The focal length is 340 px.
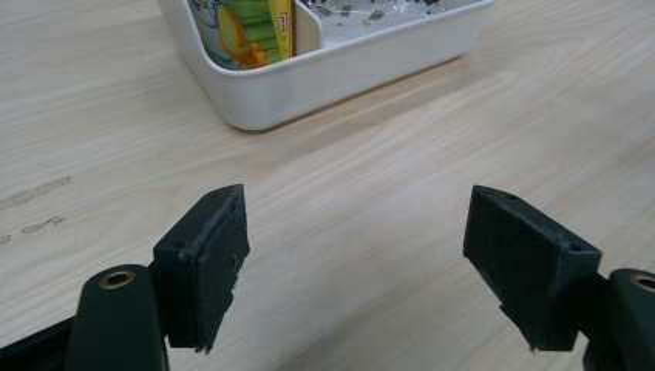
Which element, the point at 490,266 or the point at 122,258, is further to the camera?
the point at 122,258

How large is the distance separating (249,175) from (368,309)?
0.324ft

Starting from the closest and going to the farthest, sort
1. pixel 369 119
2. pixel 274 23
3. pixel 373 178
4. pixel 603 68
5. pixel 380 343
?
pixel 380 343 → pixel 274 23 → pixel 373 178 → pixel 369 119 → pixel 603 68

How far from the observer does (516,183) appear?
0.656 ft

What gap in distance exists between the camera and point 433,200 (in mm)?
190

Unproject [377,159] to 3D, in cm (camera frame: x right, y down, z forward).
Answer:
(3.2, -1.5, 20.6)

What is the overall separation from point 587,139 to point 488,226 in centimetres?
19.7

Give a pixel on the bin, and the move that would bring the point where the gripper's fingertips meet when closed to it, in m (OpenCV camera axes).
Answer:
[325,73], offset (-0.011, -0.072, 0.084)

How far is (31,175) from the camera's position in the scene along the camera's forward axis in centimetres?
18.7

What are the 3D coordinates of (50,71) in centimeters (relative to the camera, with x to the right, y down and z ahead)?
(-20.2, -8.3, 24.3)

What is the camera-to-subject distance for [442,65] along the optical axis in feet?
0.888

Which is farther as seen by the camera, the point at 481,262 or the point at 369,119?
the point at 369,119

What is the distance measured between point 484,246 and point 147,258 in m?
0.148

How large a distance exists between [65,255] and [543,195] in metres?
0.257

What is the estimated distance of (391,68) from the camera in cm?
23.1

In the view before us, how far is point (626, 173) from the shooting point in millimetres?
209

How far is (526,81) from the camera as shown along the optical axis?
26.4cm

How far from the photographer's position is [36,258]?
0.158 meters
